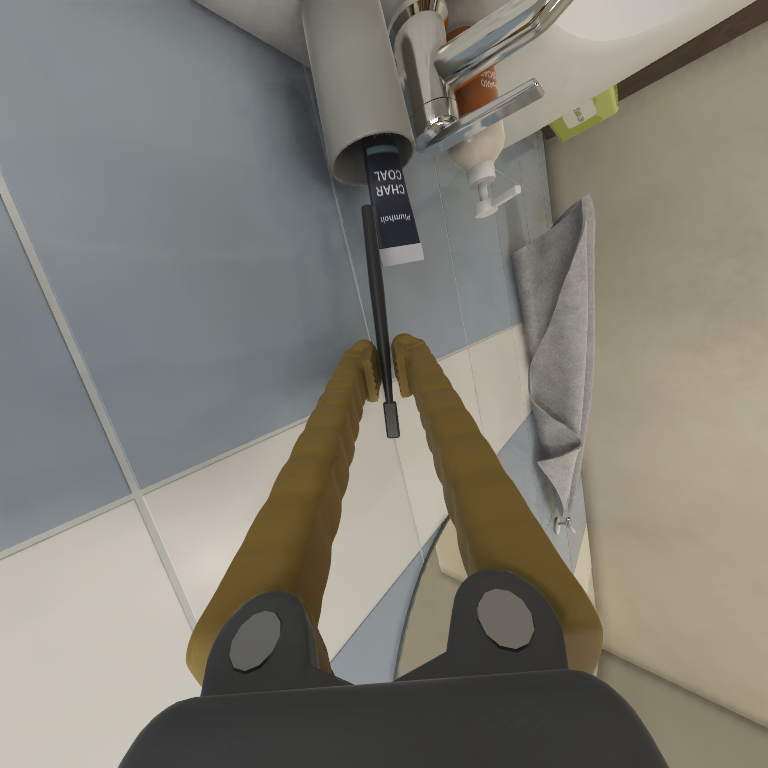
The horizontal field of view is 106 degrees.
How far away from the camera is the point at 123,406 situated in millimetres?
153

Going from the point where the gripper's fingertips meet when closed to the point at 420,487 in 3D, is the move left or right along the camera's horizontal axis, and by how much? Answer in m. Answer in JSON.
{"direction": "right", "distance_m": 0.041}

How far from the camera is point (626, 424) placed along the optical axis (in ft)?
2.94

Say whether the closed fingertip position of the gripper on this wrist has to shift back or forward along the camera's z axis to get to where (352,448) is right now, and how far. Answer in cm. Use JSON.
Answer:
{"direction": "back", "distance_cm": 9.0}

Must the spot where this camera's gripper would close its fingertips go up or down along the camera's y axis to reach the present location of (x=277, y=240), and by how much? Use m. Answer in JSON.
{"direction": "up", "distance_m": 0.093}

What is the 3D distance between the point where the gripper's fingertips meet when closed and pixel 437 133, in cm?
19.5

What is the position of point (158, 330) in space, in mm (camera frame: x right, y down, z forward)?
(-130, -31, 165)

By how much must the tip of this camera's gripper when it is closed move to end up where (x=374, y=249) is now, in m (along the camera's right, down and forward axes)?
(-0.009, -0.085, -0.017)

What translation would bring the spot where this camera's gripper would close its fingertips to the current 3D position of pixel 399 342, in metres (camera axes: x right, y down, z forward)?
(0.010, -0.014, -0.017)

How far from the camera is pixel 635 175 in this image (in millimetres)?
730

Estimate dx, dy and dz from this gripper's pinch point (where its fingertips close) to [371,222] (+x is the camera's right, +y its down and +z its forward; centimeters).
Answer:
(-1.1, -10.5, -1.8)

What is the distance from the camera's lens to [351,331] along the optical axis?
27.0 centimetres

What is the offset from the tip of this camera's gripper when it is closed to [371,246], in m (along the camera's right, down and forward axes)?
(-0.011, -0.087, -0.017)

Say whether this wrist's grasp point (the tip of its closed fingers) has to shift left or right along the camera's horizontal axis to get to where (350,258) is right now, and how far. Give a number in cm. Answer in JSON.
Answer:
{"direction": "left", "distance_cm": 3.4}

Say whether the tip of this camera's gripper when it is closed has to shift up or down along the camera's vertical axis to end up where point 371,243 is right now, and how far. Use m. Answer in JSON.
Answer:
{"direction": "up", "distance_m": 0.089}

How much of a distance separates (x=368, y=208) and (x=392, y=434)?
0.569 ft

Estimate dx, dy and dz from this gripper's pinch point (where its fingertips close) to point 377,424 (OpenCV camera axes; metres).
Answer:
(-0.009, 0.058, 0.057)

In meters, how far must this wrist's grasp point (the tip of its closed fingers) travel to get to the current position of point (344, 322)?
0.06
